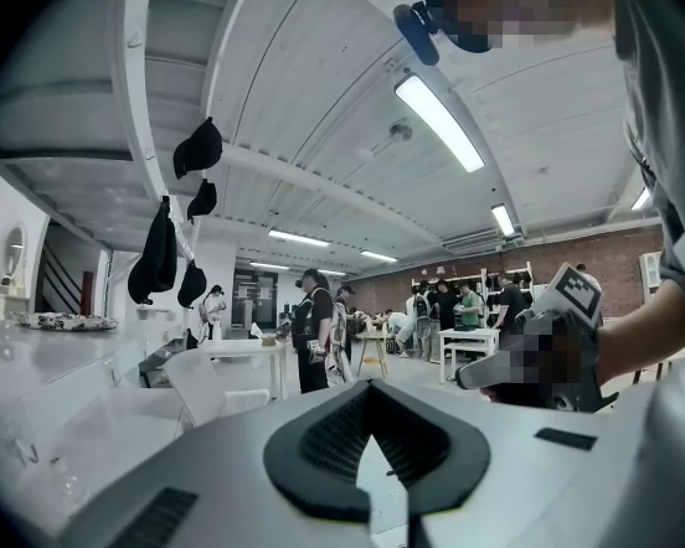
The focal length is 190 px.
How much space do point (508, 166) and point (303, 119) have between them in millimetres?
2492

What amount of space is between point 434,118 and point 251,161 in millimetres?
1949

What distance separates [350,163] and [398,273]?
3.42m

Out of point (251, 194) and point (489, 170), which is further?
point (251, 194)

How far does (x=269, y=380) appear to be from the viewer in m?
2.68

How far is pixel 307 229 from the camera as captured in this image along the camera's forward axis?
423.1 centimetres

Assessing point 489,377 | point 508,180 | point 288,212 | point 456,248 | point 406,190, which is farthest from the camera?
point 456,248

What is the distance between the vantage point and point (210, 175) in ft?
7.54

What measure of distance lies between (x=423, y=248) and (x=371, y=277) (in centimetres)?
169.2

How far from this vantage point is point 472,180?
2153mm

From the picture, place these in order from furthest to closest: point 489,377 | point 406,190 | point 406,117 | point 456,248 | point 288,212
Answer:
point 456,248 → point 288,212 → point 406,190 → point 406,117 → point 489,377

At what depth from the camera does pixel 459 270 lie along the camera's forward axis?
4162 mm

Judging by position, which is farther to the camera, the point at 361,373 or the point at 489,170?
the point at 361,373

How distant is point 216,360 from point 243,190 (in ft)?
11.14

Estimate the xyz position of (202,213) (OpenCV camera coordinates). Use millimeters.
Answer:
(-775, -336, 911)

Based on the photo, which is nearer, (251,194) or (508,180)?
(508,180)

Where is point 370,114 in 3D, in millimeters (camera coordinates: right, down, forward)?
(226, -1540, 1493)

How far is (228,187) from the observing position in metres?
2.64

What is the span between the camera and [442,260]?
4.50 metres

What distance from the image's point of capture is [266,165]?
2.05 meters

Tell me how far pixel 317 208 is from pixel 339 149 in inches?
56.12

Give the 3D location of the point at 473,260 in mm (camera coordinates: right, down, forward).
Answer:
(3205, -359, 3960)

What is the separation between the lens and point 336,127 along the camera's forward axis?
1.68 m
